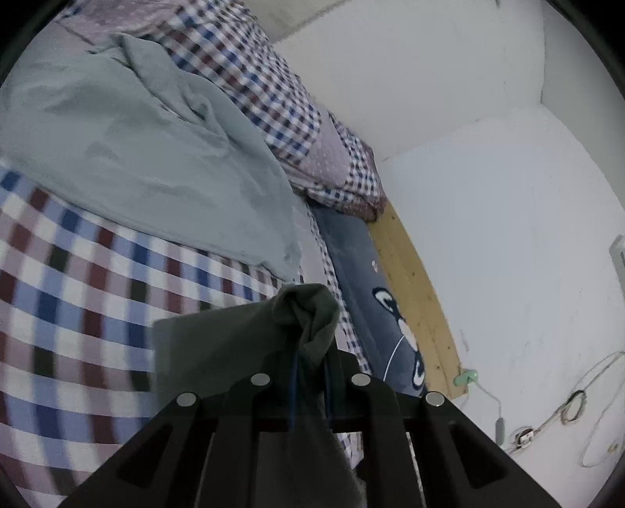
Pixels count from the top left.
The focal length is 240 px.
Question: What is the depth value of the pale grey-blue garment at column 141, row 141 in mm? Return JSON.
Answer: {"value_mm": 261}

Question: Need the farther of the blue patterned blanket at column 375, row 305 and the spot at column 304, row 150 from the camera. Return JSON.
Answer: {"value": "blue patterned blanket at column 375, row 305"}

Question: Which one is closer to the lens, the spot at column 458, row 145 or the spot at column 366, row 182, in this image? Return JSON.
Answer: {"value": "spot at column 366, row 182"}

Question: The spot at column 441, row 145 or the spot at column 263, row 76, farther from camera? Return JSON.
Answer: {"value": "spot at column 441, row 145"}

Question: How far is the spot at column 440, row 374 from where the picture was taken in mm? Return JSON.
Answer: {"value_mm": 952}

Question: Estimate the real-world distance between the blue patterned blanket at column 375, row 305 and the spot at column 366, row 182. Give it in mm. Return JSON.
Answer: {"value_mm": 541}

